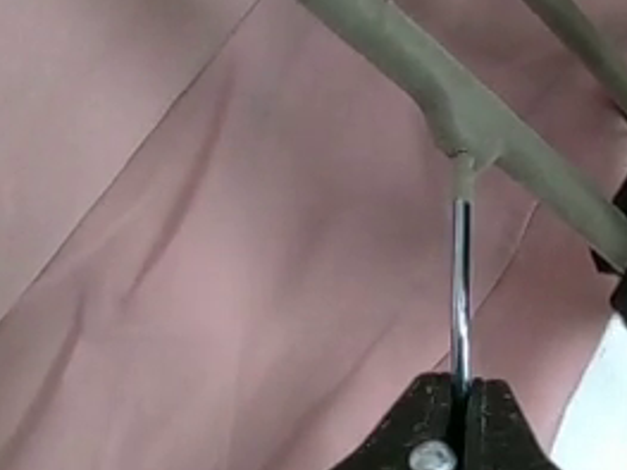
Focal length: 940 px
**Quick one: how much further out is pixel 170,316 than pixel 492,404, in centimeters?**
About 9.0 cm.

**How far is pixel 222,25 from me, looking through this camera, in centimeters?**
Its depth is about 17.6 cm.

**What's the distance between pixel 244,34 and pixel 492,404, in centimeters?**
My estimate is 11.9 cm.

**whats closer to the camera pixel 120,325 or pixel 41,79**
Pixel 41,79, I think.

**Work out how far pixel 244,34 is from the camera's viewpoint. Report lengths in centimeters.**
Pixel 244,34 sits about 21.4 cm away.

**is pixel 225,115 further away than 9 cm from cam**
yes

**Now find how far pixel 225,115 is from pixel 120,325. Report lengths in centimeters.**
5.1 cm

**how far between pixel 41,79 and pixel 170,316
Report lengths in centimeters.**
Roughly 7.2 cm in a straight line.

